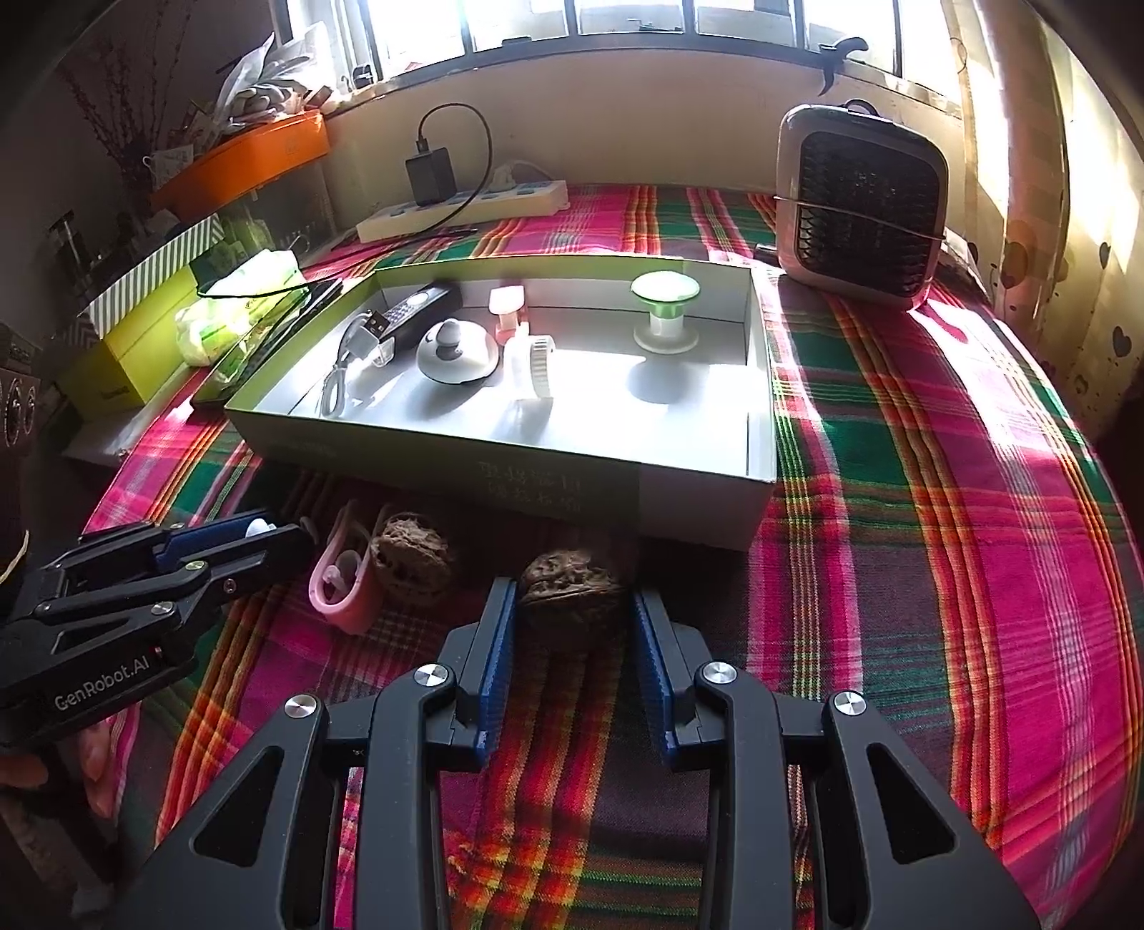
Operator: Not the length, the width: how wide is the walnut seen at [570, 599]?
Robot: 1.1 inches
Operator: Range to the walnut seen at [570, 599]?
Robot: 4.3 inches
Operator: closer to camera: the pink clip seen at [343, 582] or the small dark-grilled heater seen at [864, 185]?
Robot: the pink clip
